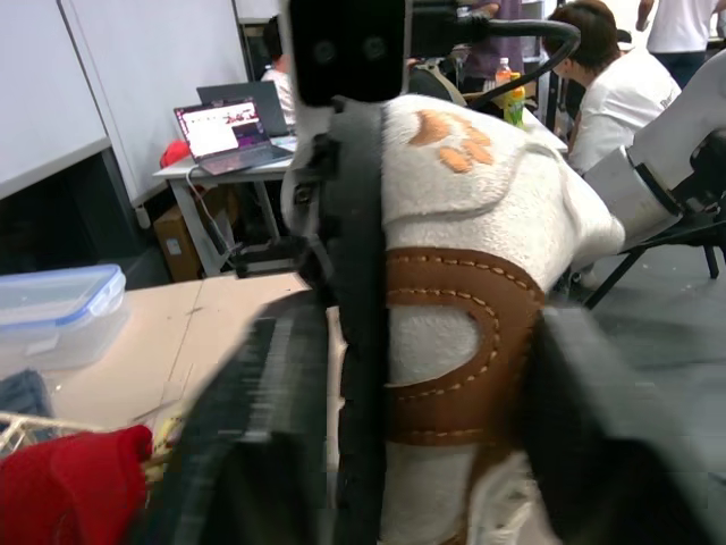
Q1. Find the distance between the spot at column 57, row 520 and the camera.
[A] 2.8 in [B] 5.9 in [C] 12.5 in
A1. [B]

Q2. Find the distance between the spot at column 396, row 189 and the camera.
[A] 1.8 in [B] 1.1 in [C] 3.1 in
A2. [C]

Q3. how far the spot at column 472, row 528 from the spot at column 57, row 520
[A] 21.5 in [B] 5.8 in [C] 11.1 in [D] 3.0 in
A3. [B]

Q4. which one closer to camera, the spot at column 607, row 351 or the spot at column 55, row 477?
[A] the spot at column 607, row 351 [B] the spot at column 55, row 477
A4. [A]

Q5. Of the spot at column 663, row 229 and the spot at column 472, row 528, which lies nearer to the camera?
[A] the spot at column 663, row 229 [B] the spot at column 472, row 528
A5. [B]

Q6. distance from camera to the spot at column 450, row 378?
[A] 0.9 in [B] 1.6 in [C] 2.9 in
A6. [C]

